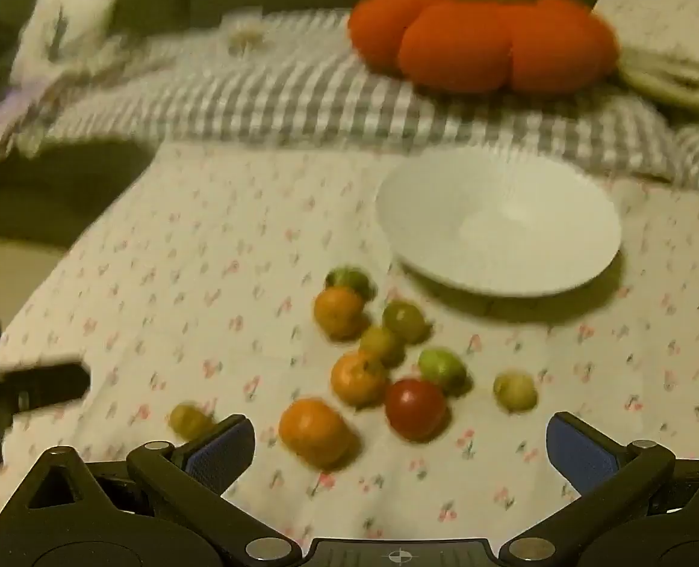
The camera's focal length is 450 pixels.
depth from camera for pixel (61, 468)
7.3 centimeters
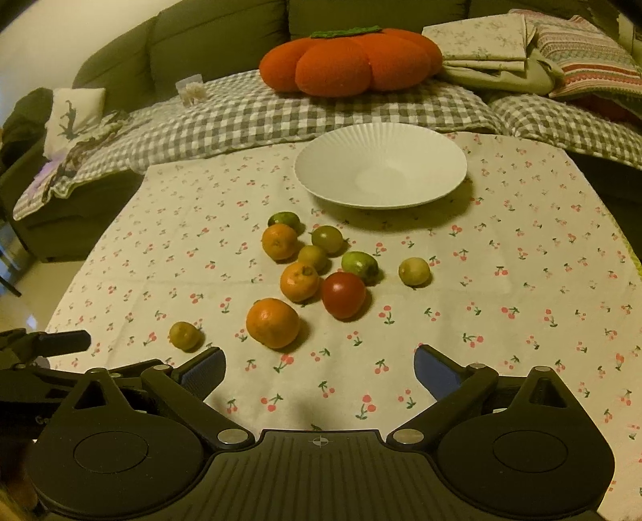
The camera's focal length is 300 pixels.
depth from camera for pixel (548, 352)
19.3 centimeters
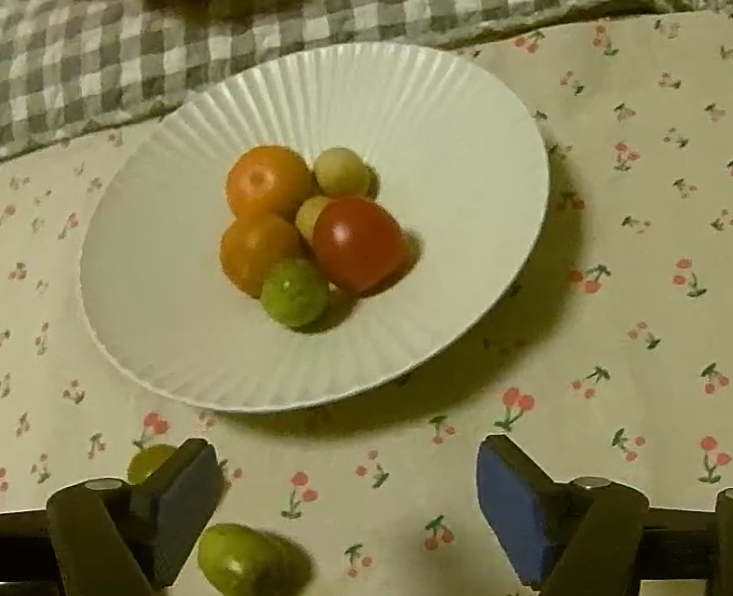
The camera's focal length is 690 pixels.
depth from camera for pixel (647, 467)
22.9 centimeters
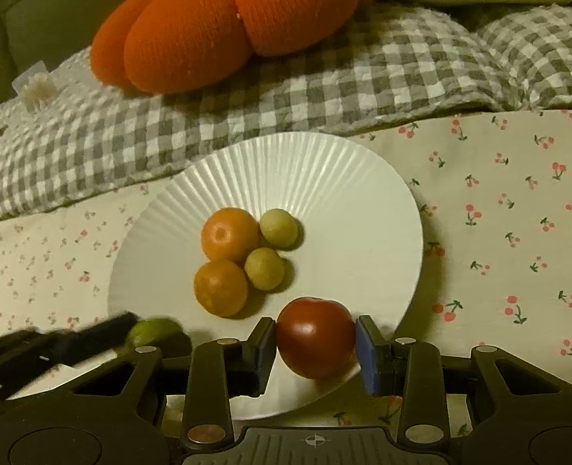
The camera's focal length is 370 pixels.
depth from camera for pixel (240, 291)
22.7 centimeters
